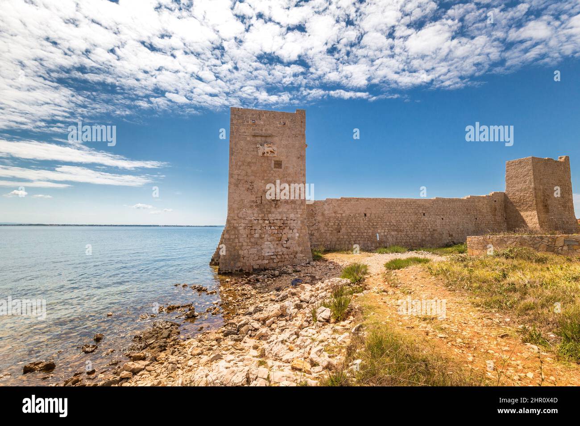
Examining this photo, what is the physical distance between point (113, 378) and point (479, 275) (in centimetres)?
873

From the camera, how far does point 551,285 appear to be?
4996mm

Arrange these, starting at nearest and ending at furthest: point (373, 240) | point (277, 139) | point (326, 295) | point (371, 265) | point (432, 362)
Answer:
point (432, 362), point (326, 295), point (371, 265), point (277, 139), point (373, 240)

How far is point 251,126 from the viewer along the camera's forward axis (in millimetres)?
11914

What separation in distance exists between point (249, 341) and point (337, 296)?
2.47m

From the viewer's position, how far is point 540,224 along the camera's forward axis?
51.2ft

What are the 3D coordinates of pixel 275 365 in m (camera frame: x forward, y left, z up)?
(3.40, 0.22, -2.24)

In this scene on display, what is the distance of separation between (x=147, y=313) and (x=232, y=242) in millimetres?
4637

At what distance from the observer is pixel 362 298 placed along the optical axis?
6.01m

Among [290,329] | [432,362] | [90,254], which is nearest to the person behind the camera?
[432,362]

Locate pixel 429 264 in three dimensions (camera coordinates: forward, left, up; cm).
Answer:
(805, -485, -181)

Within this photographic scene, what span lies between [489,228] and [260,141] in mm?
17900

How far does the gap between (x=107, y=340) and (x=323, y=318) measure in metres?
5.61

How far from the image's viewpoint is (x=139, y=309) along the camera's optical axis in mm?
8031

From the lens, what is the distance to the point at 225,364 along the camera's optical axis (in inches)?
145

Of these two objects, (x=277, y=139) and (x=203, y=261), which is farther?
(x=203, y=261)

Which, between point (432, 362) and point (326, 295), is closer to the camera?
point (432, 362)

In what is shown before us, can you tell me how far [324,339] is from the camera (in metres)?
4.12

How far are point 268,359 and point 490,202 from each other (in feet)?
67.6

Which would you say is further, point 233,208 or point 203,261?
point 203,261

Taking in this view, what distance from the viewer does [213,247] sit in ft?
115

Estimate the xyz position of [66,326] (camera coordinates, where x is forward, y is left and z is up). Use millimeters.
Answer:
(6836, 6600, -3349)

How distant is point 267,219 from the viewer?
11961mm
